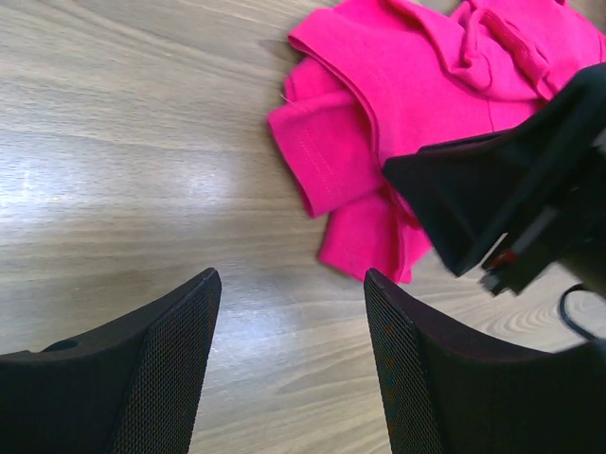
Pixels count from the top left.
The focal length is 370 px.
> Is the target, the pink cloth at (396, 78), left or right of where the fingers are?
a. left
b. right
b
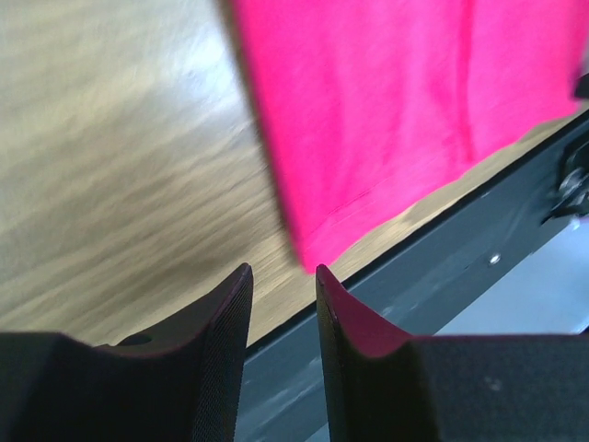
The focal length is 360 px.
> Is the target, the pink cloth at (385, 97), left or right of where the fingers are?
a. right
b. left
a
